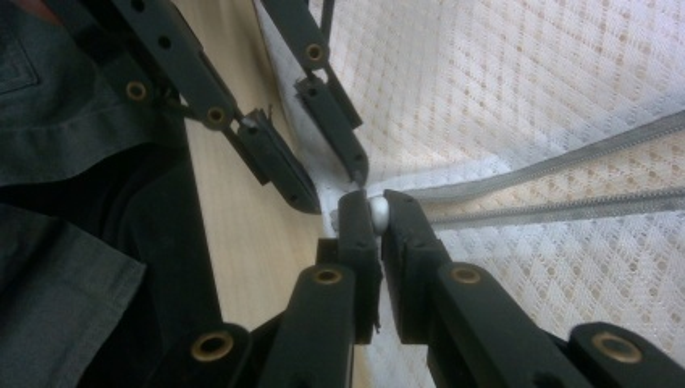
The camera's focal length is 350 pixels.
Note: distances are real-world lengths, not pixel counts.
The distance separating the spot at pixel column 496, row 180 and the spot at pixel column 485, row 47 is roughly 2.3 inches.
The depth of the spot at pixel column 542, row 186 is 5.4 inches.
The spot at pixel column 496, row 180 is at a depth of 5.5 inches.
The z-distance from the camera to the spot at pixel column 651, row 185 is 5.1 inches.
